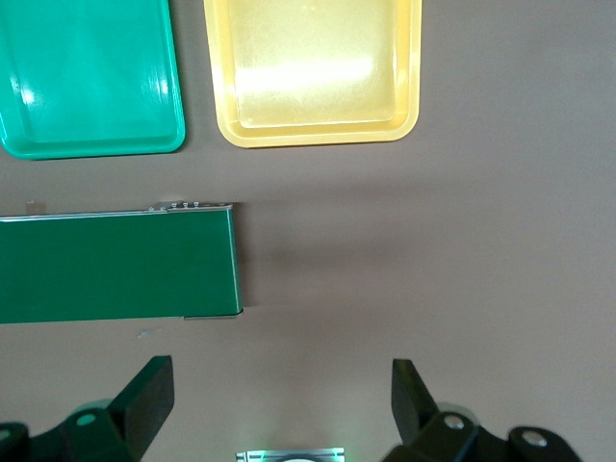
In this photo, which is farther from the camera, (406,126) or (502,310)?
(502,310)

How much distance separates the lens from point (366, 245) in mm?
567

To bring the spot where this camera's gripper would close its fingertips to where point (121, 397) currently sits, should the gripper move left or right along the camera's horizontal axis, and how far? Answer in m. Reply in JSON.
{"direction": "left", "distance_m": 0.049}

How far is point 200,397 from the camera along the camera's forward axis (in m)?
0.646

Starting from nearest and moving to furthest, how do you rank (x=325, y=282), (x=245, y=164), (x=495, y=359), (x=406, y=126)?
(x=406, y=126)
(x=245, y=164)
(x=325, y=282)
(x=495, y=359)

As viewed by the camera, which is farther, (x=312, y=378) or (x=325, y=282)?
(x=312, y=378)

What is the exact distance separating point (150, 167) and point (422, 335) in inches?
19.53

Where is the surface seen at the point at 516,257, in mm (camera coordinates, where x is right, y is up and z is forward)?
(319, -38, 573)

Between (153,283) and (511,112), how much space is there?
548 mm

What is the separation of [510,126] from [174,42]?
472mm

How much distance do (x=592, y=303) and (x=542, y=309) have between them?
3.16 inches

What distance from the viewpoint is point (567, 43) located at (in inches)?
19.22

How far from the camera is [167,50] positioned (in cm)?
47.3

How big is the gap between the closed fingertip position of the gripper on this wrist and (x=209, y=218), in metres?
0.352

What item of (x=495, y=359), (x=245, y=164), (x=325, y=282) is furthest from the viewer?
(x=495, y=359)

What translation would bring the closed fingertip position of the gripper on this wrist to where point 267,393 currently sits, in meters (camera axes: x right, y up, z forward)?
(-0.065, -0.219, 0.480)

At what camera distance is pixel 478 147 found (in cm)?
52.6

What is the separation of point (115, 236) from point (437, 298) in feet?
1.585

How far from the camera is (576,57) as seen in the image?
49.3 centimetres

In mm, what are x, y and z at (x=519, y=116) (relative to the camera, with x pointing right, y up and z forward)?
(291, 161, 514)

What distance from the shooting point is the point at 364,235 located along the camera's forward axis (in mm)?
563

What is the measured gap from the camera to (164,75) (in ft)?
1.635

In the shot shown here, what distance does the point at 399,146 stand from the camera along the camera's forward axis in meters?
0.526

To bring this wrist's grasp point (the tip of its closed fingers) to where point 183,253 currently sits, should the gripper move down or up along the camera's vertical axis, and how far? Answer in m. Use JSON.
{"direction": "up", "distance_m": 0.032}

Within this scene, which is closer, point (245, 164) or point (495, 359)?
point (245, 164)

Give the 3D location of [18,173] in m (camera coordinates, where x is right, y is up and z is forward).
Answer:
(-0.424, 0.086, 0.536)

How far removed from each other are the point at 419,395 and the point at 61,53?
1.962 ft
